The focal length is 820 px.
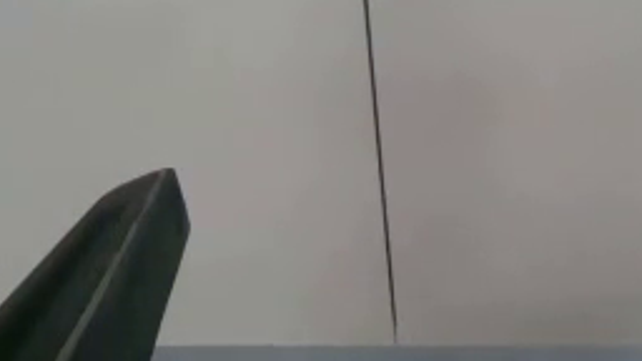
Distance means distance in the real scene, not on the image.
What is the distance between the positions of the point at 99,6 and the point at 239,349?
412 millimetres

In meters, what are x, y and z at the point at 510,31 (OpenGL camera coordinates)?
(0.131, 0.103, -0.550)

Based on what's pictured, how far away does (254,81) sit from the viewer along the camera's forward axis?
0.601 metres

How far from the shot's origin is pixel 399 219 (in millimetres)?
673

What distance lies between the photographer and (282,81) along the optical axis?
1.962 feet

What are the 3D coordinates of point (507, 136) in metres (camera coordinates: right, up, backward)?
(0.143, 0.034, -0.607)

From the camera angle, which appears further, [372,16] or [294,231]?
[294,231]

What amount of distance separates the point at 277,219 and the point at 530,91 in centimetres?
23.7

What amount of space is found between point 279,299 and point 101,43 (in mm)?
282

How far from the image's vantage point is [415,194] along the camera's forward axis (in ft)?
2.144

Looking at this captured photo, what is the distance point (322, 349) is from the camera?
83.9 cm

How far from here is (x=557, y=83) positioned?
1.880ft

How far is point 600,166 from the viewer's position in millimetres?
615

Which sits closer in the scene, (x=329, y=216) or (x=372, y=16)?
(x=372, y=16)

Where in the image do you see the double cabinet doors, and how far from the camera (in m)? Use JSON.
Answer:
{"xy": [359, 43], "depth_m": 0.571}

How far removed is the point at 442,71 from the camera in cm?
57.6

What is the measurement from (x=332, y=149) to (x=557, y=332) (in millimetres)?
298
